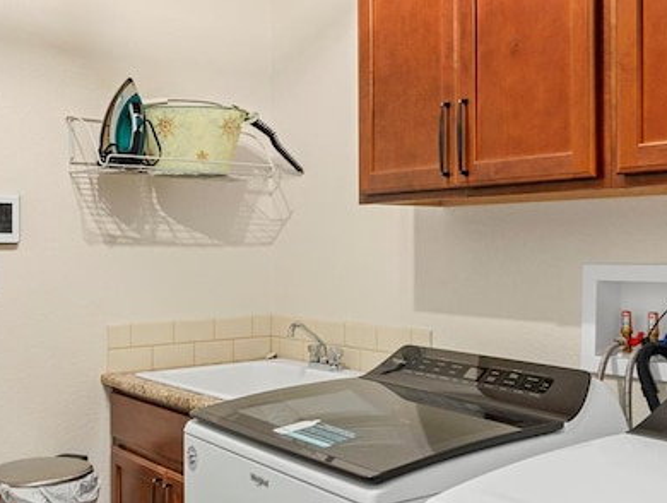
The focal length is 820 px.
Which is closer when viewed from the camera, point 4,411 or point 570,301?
point 570,301

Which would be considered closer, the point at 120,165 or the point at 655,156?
the point at 655,156

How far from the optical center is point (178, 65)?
2.89 metres

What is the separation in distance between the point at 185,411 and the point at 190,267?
82 centimetres

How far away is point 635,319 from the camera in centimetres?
195

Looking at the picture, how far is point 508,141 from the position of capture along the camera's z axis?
1.80 m

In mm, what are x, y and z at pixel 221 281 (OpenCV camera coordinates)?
(-409, 110, 2983)

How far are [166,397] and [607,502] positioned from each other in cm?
141

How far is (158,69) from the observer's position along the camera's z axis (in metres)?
2.84

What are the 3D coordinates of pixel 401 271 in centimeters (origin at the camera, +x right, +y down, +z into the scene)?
(21, 6, 255)

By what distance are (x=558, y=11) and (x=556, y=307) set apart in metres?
0.76

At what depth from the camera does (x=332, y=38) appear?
282cm

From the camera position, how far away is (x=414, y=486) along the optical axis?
4.67 feet

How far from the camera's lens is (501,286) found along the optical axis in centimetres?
224

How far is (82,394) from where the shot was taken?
266 cm

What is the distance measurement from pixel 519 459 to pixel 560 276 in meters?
0.65

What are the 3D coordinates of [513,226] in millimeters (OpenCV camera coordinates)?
(483, -66, 2211)

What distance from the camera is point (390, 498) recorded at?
1386 millimetres

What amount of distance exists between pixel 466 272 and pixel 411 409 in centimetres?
67

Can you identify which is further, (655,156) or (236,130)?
(236,130)

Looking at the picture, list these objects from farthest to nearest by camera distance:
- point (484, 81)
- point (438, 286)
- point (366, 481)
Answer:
point (438, 286) → point (484, 81) → point (366, 481)

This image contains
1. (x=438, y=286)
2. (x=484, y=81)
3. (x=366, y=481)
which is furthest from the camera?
(x=438, y=286)

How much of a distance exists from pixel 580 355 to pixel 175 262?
1.45 metres
